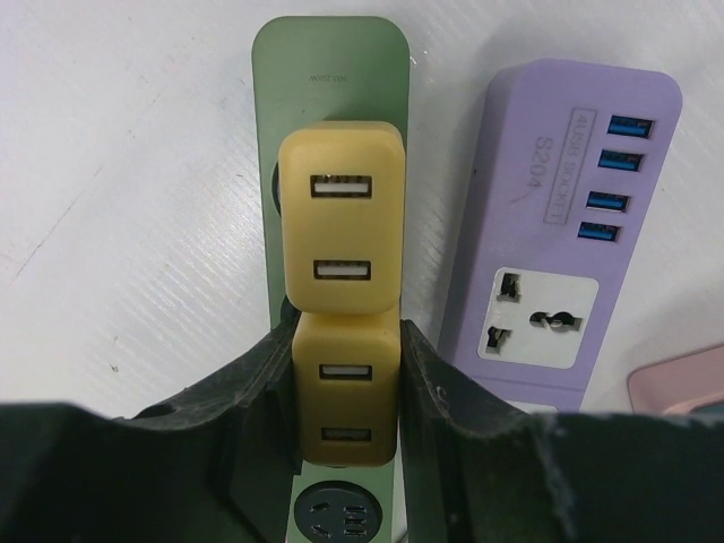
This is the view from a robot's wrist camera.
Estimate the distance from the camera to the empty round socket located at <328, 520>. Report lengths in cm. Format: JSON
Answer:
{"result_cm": 18.0}
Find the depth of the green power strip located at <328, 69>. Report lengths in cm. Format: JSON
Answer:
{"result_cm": 11.7}
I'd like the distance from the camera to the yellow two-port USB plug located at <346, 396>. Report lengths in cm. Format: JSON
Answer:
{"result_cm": 10.6}
